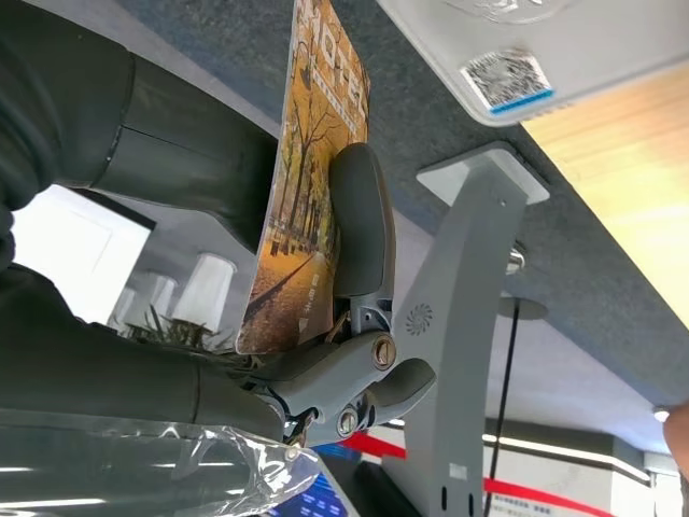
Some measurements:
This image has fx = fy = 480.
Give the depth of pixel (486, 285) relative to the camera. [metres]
Approximately 1.339 m.
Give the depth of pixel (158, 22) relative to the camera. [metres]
Approximately 1.208 m.
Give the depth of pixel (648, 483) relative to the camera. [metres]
Approximately 4.806 m.
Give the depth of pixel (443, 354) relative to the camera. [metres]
Approximately 1.185 m.
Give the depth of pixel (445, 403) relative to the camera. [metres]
Approximately 1.138 m.
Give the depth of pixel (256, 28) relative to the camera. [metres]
Approximately 1.160 m.
